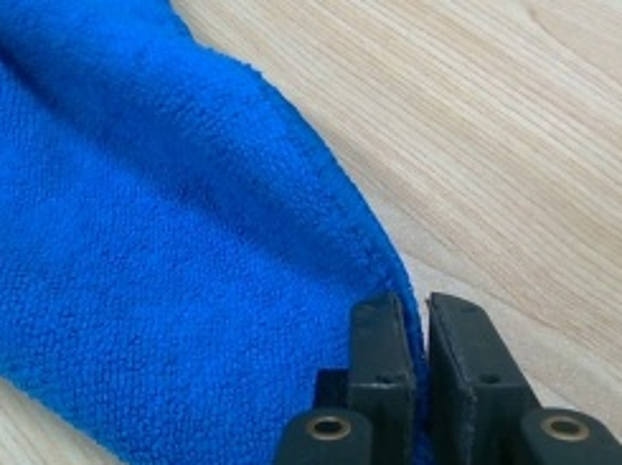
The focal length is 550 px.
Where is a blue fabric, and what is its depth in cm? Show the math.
Pixel: (97, 209)
Edge pixels: (5, 375), (209, 50)
Span in the image = sqrt((209 - 5)^2 + (375 - 50)^2) = 384 px
True span: about 8.9 cm
Depth = focal length * true span / span in the image = 550 * 8.9 / 384 = 12.7 cm
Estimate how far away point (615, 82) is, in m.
0.174
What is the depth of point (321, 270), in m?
0.124
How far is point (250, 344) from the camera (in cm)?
11.8
